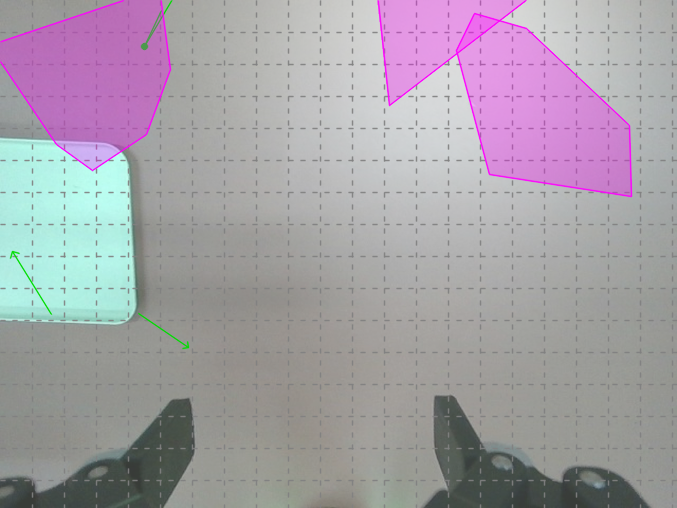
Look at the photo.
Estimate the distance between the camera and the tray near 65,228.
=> 59.4 cm.
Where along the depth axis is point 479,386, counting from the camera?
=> 64.7 cm.
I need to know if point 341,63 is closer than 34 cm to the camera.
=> No.
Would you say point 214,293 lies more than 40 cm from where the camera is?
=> Yes.
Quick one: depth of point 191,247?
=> 60.2 cm.
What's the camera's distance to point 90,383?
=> 64.9 cm.
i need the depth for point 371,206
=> 59.0 cm.
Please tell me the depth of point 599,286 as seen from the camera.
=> 61.2 cm.
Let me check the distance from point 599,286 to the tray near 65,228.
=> 80.0 cm.
